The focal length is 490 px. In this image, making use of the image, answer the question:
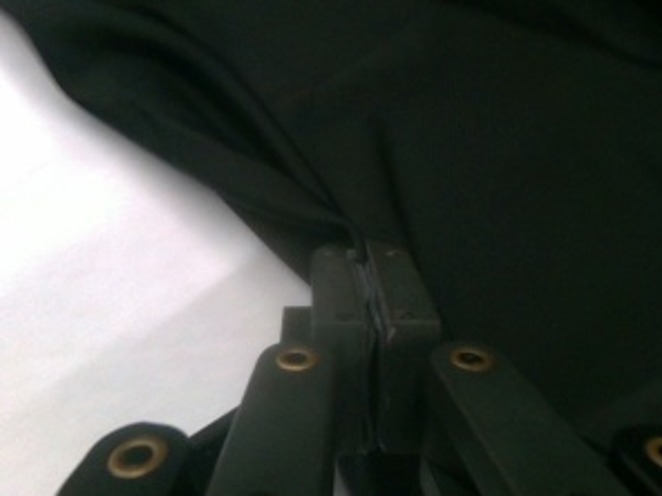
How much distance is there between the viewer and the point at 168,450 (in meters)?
0.06

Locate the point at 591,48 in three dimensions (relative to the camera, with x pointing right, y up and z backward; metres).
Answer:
(0.085, 0.066, -0.162)

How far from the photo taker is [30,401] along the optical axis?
96 millimetres

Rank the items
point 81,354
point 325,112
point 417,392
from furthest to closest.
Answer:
point 325,112, point 81,354, point 417,392

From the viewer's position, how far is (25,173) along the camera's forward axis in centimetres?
11.5

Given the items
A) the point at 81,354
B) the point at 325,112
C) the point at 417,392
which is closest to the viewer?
the point at 417,392

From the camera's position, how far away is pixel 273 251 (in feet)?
0.33

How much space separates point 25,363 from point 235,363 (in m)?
0.04

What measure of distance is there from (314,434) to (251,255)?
57mm

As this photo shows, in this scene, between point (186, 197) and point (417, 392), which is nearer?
point (417, 392)

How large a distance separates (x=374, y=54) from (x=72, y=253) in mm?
96

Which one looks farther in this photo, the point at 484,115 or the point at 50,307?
the point at 484,115

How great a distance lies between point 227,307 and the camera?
111 mm

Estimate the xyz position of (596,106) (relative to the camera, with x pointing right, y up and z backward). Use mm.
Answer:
(79, 42, -148)

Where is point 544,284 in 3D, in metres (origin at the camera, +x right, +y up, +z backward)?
(0.047, -0.008, -0.108)

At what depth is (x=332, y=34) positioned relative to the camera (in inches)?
5.52

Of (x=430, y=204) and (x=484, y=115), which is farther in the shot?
(x=484, y=115)

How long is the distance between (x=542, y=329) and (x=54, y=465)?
102mm

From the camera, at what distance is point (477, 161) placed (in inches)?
4.95

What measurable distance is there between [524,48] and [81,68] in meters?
0.13

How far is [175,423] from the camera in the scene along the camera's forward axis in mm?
99

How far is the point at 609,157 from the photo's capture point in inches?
5.39
